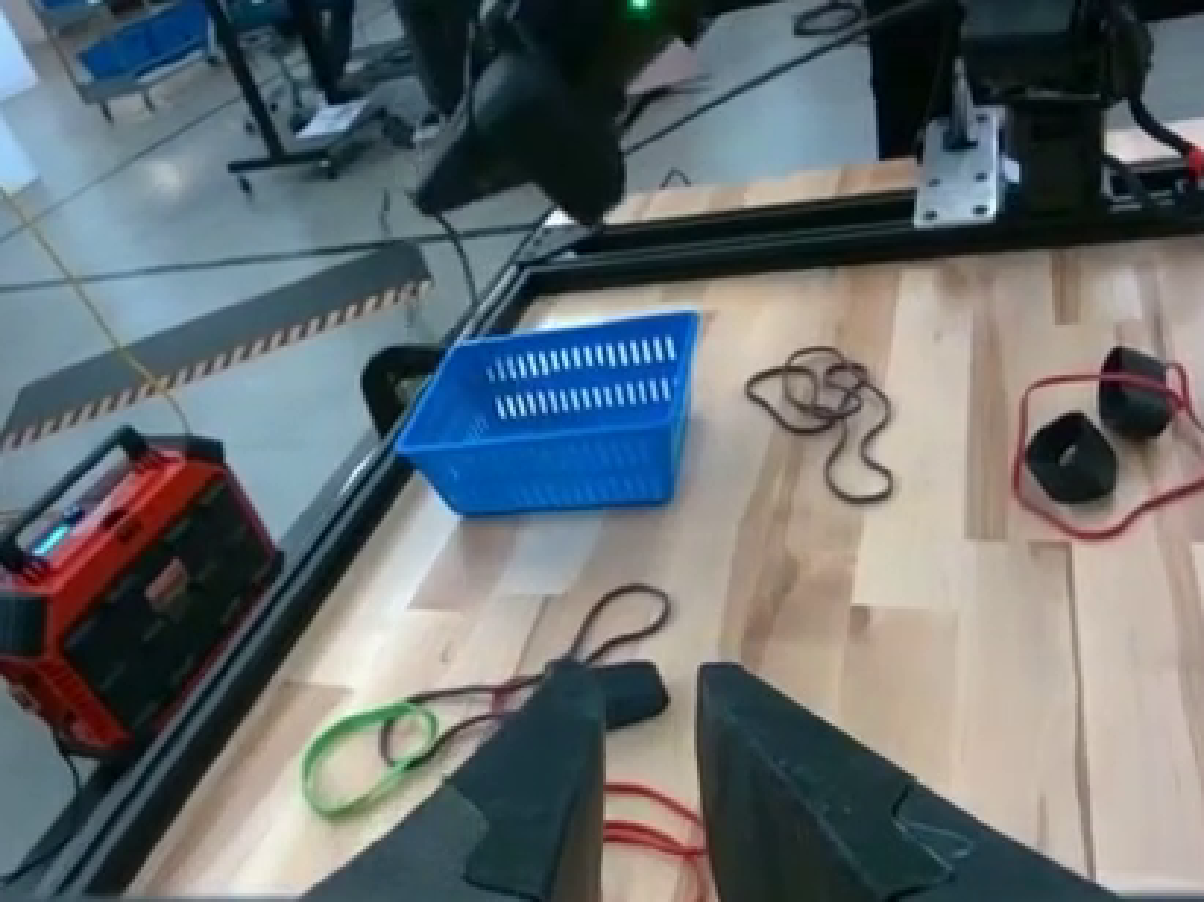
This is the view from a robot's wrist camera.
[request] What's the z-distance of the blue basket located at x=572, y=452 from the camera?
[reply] 47.9 cm
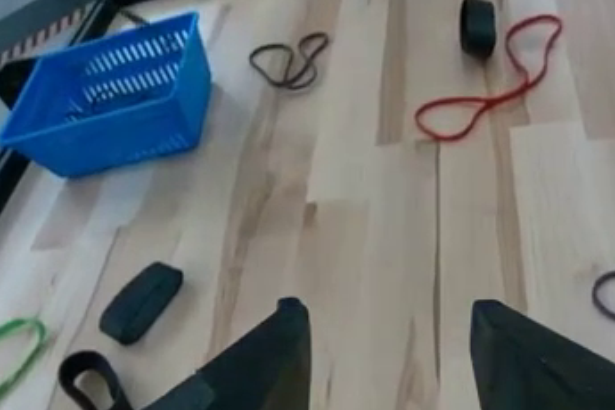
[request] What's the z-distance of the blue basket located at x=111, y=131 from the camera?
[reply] 42.2 cm
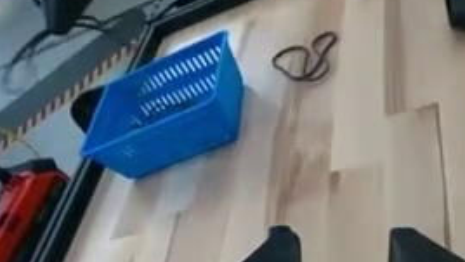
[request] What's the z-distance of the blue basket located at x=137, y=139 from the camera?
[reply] 50.4 cm
